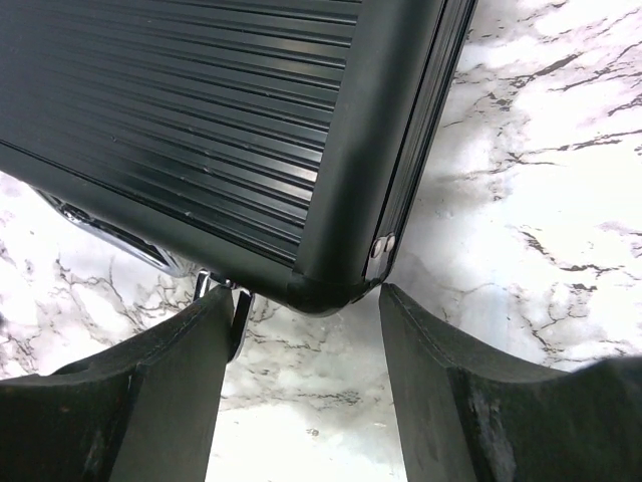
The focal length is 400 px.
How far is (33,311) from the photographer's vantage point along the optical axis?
0.909 feet

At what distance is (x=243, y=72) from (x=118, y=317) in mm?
189

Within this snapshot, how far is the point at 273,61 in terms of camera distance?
10.2 cm

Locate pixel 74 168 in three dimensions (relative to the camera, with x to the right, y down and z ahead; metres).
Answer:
(-0.090, -0.027, 0.141)

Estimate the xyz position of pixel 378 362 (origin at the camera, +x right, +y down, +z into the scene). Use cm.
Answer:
(2.3, 5.0, 16.6)

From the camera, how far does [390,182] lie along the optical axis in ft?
0.354

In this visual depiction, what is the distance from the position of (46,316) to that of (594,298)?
1.040ft

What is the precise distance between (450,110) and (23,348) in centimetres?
32.9

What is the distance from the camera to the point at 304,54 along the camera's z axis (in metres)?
0.099

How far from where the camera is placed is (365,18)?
0.091 meters

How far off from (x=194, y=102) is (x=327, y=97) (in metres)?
0.043

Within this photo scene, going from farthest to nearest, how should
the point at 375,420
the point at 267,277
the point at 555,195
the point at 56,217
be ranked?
the point at 56,217 → the point at 375,420 → the point at 555,195 → the point at 267,277

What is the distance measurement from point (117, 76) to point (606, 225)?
0.168 meters

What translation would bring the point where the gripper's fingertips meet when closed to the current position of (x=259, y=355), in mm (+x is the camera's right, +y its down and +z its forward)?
(-26, 36, 44)

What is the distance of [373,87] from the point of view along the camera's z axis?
0.094m

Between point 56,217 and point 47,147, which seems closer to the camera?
point 47,147

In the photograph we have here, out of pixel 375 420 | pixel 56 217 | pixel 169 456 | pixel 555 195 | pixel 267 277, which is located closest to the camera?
pixel 169 456

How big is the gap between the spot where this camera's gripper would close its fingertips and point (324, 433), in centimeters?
7.6

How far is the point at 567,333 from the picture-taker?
135 millimetres

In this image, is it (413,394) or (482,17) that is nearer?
(413,394)

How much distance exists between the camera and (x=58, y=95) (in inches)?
5.60

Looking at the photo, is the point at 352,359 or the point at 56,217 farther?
the point at 56,217

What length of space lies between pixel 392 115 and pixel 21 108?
0.485 feet

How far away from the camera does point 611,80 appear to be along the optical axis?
0.122 m

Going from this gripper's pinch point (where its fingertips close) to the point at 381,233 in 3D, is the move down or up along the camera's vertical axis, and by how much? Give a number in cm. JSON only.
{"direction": "up", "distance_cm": 2.2}

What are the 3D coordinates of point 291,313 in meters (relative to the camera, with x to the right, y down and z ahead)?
(-0.015, 0.033, 0.183)

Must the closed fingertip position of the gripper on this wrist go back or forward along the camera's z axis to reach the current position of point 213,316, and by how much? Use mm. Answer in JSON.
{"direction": "back", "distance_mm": 32}
